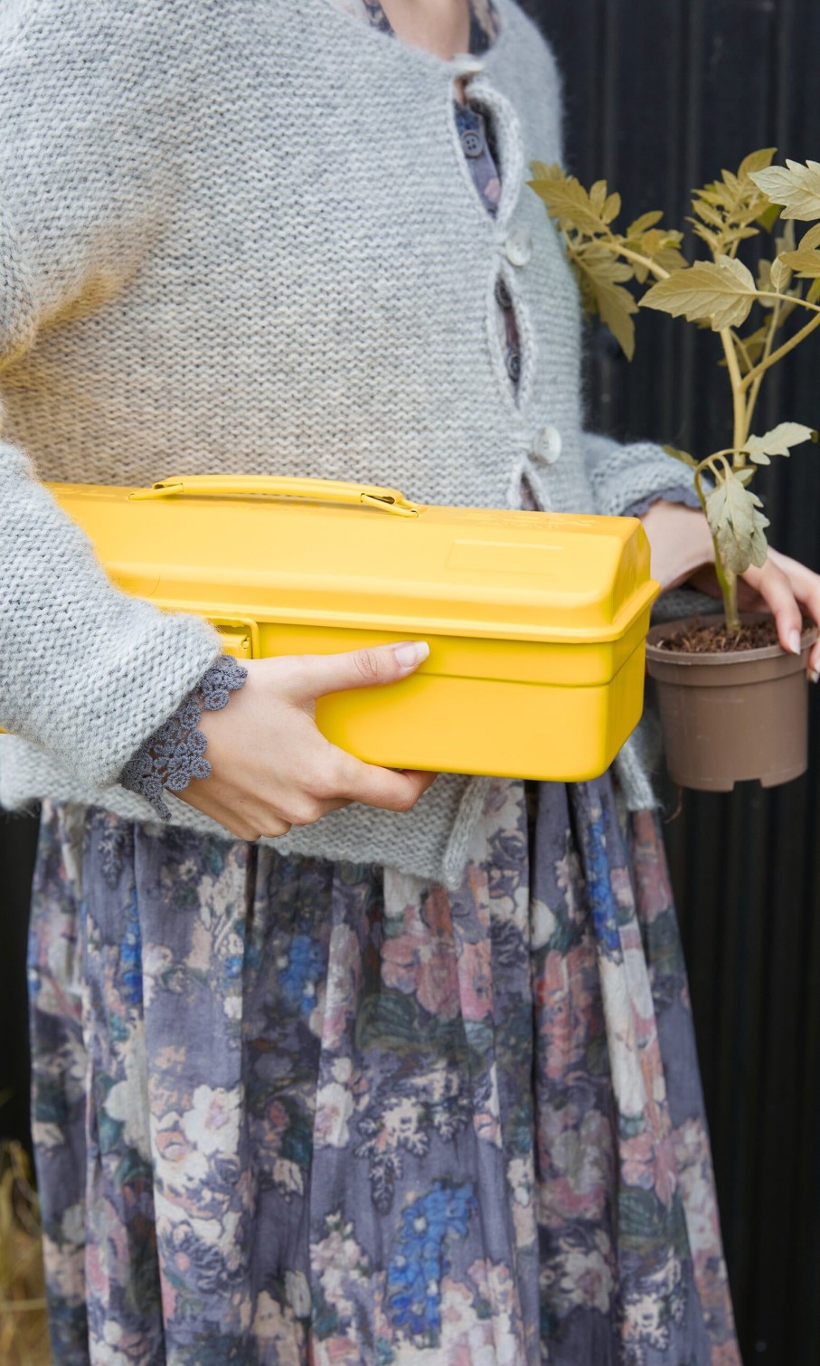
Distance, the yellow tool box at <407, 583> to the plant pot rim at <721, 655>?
0.248 m.
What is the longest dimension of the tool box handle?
0.157 m.
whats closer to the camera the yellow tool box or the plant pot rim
The yellow tool box.
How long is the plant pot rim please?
0.100 m.
